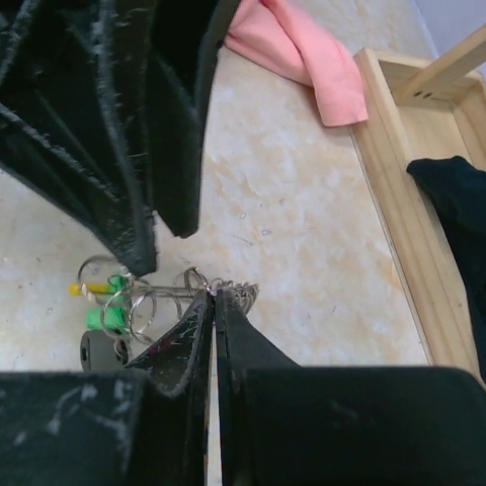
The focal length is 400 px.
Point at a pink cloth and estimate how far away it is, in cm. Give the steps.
Pixel: (271, 32)
Edges: (288, 78), (326, 31)
Size in pixels = √((326 − 288)² + (78 − 31)²) = 60 px
True size ≈ 5.9 cm
Depth = focal length × true size ÷ size in pixels = 400 × 5.9 ÷ 60 = 39.3 cm
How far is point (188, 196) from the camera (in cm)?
17.0
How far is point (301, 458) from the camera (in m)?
0.031
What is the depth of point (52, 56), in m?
0.115
